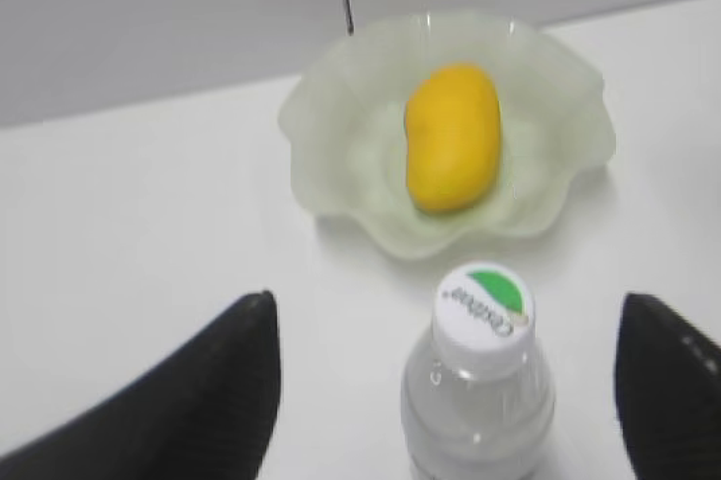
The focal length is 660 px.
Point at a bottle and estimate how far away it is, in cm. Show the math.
Location: (478, 404)
Edge pixels: (401, 385), (553, 385)
Size in pixels = 553 − 401 = 152 px
True size ≈ 5.4 cm
Distance = focal length × true size ÷ size in pixels = 660 × 5.4 ÷ 152 = 23.4 cm
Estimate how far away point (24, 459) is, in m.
0.07
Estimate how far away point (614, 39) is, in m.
0.54
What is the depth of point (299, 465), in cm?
33.1
